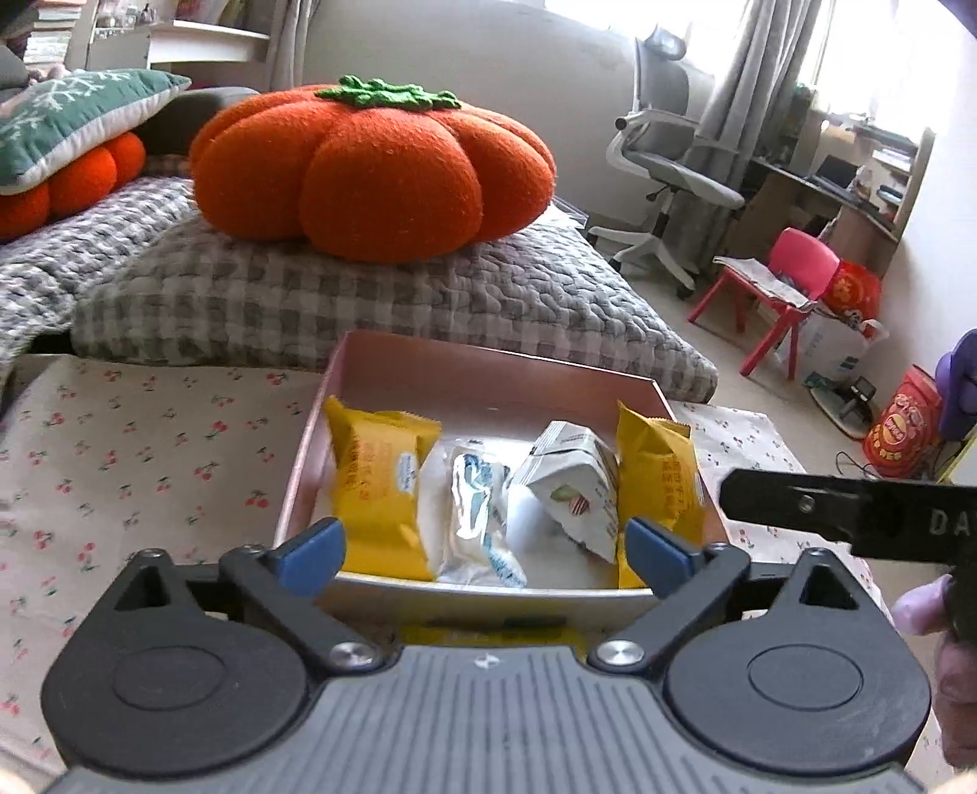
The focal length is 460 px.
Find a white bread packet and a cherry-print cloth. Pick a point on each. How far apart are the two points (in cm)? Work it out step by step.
White bread packet: pixel (568, 469), depth ≈ 25.4 cm
Cherry-print cloth: pixel (120, 458), depth ≈ 23.5 cm
Difference in the image plane ≈ 29.5 cm
Depth difference = 25.4 - 23.5 = 1.9 cm
Straight-line distance = √(difference in the image plane² + depth difference²) = √(29.5² + 1.9²) = 29.6 cm
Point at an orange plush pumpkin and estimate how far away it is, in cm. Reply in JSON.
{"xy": [378, 172], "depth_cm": 28.3}
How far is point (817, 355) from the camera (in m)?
1.327
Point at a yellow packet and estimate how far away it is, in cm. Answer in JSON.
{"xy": [659, 486], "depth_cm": 25.1}
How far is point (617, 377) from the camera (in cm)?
35.9
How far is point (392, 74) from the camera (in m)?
1.562
